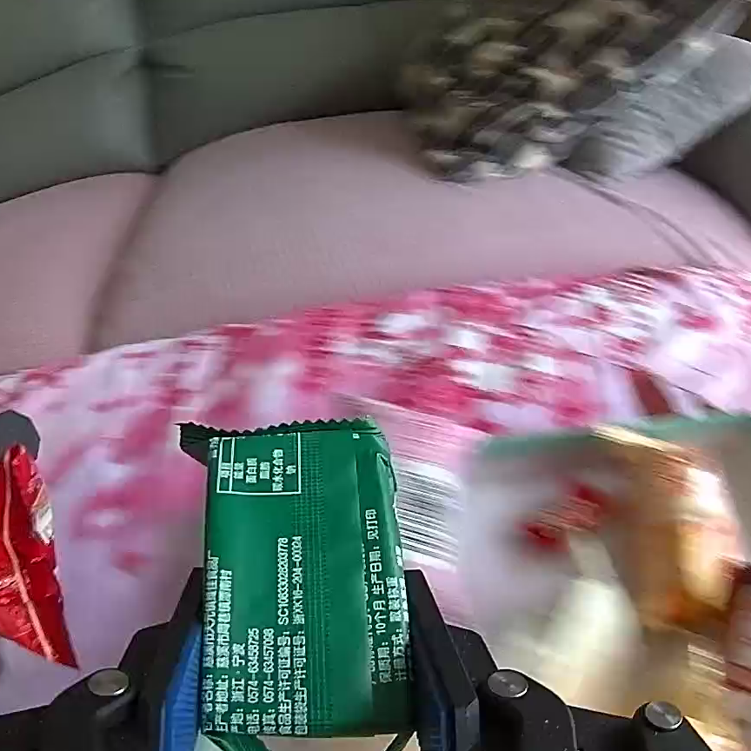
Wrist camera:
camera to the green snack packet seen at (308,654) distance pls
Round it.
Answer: About 9 centimeters
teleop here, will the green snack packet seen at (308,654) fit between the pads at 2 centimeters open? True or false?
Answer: False
